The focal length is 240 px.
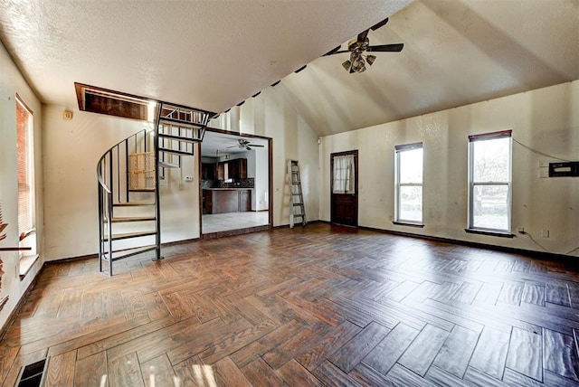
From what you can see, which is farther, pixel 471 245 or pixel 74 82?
pixel 471 245

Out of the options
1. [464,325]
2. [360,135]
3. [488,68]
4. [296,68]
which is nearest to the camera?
[464,325]

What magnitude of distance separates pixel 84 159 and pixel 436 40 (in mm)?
5500

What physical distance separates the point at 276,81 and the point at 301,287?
2.23m

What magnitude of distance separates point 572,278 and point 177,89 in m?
5.04

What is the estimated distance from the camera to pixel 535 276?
2818 millimetres

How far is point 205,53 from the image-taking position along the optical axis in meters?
1.95

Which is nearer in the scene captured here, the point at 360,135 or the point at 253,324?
the point at 253,324

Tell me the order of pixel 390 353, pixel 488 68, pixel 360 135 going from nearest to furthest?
1. pixel 390 353
2. pixel 488 68
3. pixel 360 135

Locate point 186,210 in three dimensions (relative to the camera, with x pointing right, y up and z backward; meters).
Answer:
(-2.00, -0.33, -4.62)

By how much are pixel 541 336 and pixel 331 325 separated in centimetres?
148

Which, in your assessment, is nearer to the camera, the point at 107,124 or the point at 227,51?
the point at 227,51

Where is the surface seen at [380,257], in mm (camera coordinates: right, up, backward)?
(1383, -970, -3600)

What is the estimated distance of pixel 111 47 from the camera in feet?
6.13

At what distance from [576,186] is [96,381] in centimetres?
567

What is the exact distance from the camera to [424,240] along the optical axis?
4.65 meters

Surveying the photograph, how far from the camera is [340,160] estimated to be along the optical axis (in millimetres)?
6469

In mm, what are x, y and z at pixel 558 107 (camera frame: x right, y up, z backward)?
(3936, 1263, -3461)

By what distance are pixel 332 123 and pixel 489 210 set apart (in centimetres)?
380

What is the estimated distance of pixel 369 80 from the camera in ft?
14.9

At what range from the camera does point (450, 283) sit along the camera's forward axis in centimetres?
261

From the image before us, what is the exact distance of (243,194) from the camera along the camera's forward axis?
32.0ft

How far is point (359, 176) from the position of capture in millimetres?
6039
